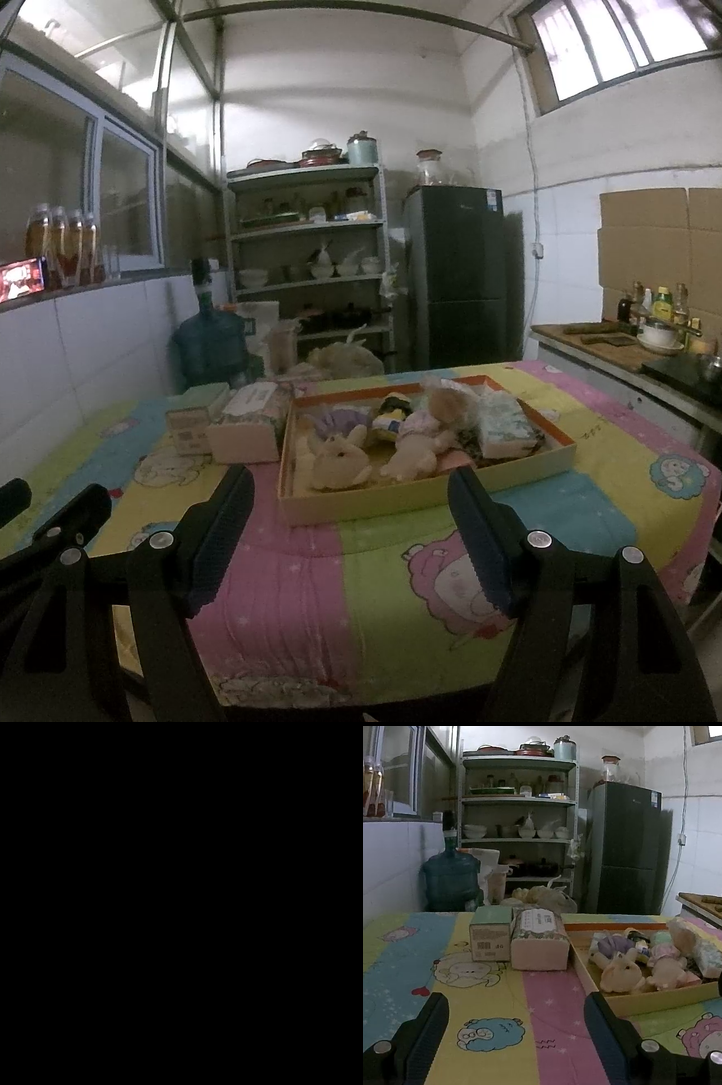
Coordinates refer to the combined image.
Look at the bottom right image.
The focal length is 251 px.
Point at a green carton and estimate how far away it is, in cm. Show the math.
Position in the image: (490, 935)
Opposite edges: (469, 932), (511, 933)
Size in the image = √((511 - 469)² + (933 - 932)²) = 42 px
True size ≈ 6.5 cm
Distance = focal length × true size / size in the image = 251 × 6.5 / 42 = 38.8 cm
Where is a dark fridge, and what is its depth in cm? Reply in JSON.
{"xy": [626, 849], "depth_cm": 186.5}
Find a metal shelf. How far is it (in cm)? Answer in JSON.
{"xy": [516, 824], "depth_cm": 207.5}
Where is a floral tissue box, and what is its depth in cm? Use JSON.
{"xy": [539, 940], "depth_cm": 35.3}
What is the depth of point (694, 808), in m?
1.50
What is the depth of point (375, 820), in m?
0.58
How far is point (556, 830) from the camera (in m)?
2.00
